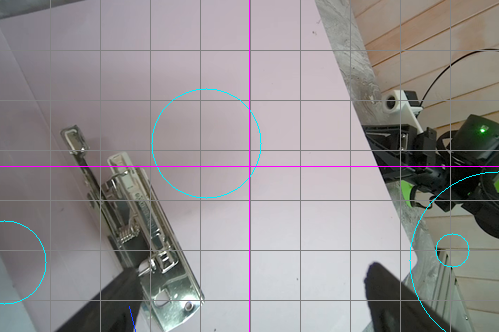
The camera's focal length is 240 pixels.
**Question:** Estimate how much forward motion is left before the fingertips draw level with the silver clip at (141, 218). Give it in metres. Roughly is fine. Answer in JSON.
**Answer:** {"value_m": 0.04}

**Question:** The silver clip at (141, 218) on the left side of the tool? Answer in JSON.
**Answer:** {"value": true}

